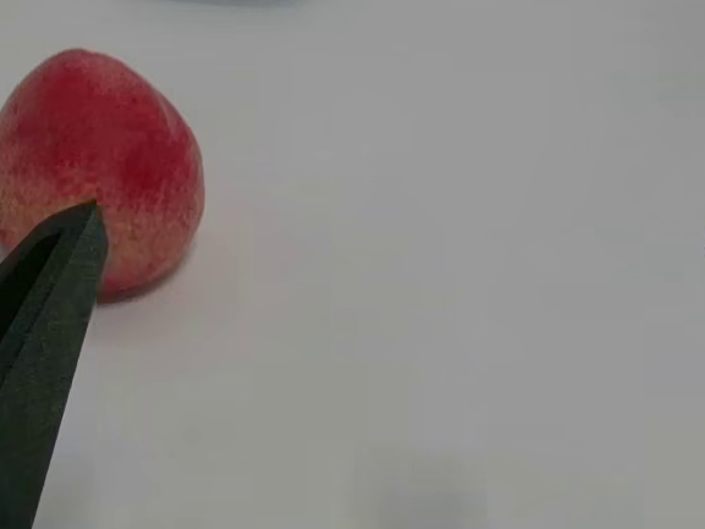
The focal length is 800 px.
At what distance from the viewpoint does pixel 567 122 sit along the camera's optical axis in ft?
1.312

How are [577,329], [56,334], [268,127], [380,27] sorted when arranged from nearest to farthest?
[56,334]
[577,329]
[268,127]
[380,27]

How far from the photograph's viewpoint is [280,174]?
34.0 centimetres

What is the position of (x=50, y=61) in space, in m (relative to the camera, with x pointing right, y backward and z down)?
(-0.095, -0.247, -0.064)

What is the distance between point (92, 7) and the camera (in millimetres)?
444

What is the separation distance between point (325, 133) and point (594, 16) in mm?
236

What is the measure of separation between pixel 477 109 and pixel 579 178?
0.223 ft

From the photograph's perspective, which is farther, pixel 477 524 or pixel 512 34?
pixel 512 34

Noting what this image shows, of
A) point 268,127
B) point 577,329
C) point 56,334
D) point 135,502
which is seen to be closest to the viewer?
point 56,334

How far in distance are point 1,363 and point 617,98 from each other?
396 mm

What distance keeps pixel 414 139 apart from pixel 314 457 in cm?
18.4

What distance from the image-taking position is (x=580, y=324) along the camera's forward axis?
288mm

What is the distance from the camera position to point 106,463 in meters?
0.224

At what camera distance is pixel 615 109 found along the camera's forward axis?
41.4 centimetres

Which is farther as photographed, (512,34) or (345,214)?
(512,34)

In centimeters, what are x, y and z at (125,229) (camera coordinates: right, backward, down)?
(-6.9, -24.0, -1.1)

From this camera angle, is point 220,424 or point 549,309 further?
point 549,309

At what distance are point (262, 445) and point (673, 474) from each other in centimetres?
12.5

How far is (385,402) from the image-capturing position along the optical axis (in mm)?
252

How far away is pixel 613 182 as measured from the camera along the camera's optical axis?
0.363 meters

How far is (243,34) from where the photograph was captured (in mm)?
438

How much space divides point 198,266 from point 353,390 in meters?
0.078

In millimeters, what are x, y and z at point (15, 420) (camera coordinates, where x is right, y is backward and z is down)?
(-36, -85, 17)
